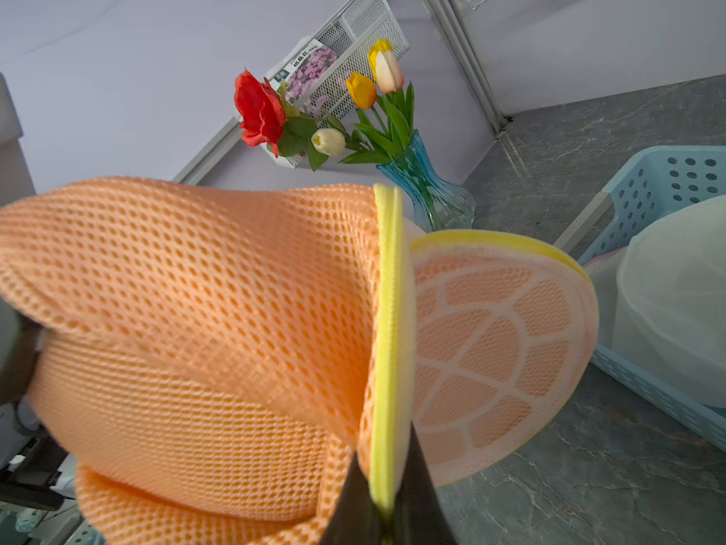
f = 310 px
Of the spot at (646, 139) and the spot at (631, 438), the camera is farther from the spot at (646, 139).
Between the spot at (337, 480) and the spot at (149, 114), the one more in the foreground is the spot at (337, 480).
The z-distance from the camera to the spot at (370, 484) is 7.0cm.
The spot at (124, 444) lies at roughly 10.4cm from the camera.
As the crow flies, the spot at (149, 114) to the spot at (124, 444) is 55.5cm.
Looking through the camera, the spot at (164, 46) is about 48.8cm away.
